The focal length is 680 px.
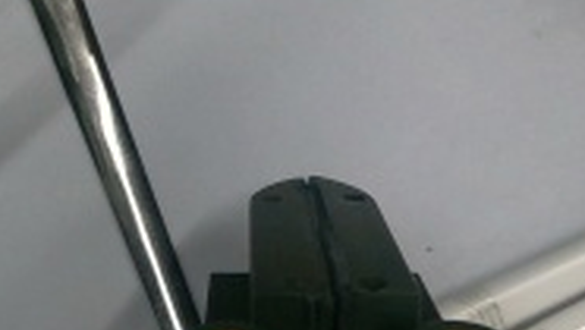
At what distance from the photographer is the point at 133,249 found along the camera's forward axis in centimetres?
11.1

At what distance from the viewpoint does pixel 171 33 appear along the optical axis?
0.426 feet

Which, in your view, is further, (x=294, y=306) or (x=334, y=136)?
(x=334, y=136)

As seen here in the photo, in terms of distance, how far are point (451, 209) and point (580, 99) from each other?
35 millimetres

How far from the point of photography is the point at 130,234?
0.369 feet

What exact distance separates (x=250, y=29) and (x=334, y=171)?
3.3cm

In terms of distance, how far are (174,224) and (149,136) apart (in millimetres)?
17

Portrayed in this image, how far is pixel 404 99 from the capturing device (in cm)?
12.9

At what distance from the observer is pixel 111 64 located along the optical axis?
126mm

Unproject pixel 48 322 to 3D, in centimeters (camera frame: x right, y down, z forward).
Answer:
(-3.9, 2.5, 10.5)

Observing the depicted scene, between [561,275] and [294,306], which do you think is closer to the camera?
[294,306]

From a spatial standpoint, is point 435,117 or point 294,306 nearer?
point 294,306

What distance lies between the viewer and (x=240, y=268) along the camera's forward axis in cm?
11.0

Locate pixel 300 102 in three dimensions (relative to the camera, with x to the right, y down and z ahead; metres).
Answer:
(0.001, -0.011, 0.126)

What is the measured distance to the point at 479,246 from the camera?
11.8cm

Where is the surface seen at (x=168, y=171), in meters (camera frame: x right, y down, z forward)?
(-0.022, 0.001, 0.118)

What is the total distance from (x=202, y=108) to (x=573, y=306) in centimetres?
7.2

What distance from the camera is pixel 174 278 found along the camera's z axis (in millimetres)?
110

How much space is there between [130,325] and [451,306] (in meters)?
0.053

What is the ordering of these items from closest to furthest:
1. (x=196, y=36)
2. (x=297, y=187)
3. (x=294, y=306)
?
1. (x=294, y=306)
2. (x=297, y=187)
3. (x=196, y=36)

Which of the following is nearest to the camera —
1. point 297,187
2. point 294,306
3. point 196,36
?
point 294,306

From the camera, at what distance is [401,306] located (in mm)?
74
